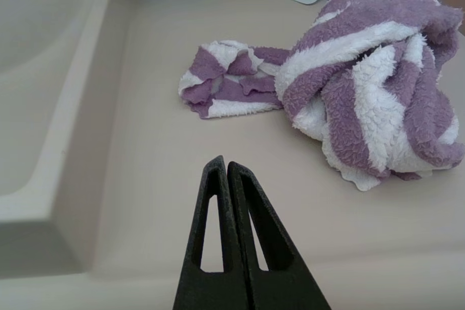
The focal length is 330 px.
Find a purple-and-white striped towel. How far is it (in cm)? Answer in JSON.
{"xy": [351, 82], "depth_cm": 20.4}
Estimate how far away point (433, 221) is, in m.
0.21
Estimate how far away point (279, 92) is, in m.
0.26
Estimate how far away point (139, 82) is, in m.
0.32
